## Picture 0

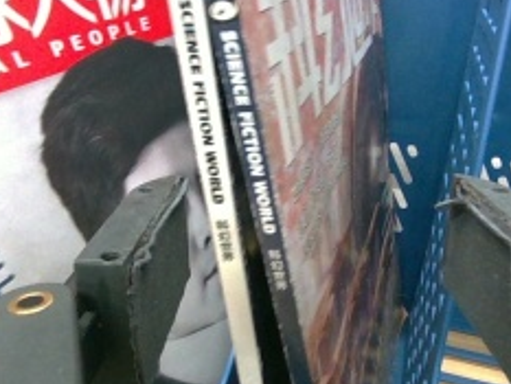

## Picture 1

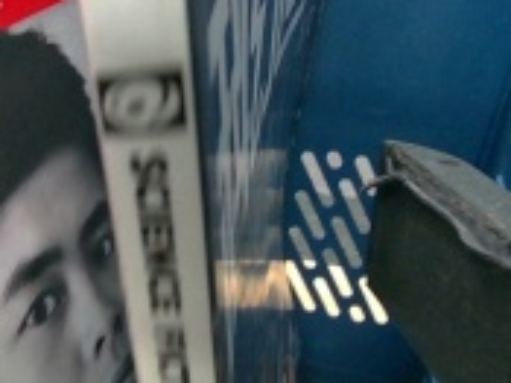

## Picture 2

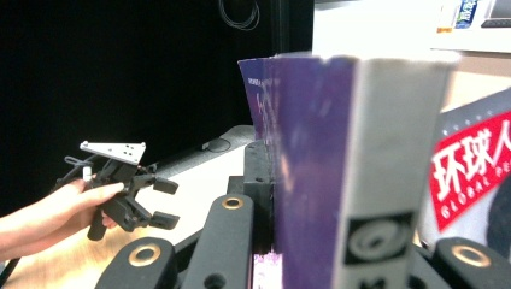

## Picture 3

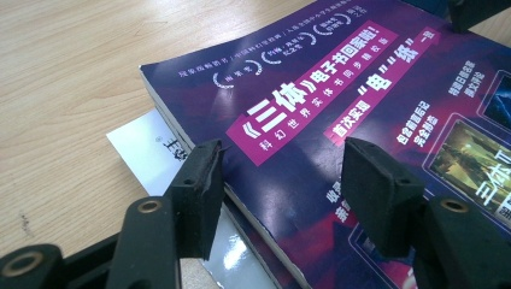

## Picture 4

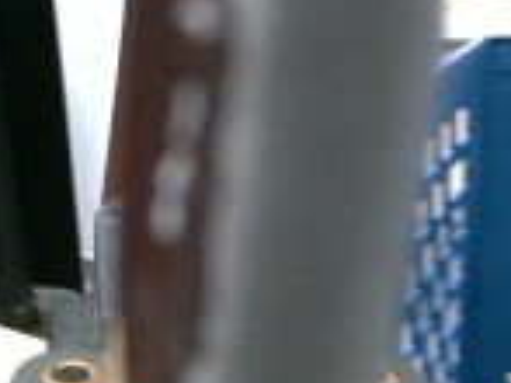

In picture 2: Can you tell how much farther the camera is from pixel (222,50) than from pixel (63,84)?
47.2cm.

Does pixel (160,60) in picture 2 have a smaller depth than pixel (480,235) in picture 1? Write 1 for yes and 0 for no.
0

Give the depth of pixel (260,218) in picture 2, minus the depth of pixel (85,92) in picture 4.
-171.2cm.

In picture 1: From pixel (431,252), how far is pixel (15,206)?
11.8cm.

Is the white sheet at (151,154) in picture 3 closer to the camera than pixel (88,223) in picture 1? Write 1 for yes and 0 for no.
1

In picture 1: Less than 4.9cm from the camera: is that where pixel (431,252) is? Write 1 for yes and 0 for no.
0

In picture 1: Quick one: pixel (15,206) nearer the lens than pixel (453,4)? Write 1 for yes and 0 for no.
1

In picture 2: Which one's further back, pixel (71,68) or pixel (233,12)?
Pixel (233,12).

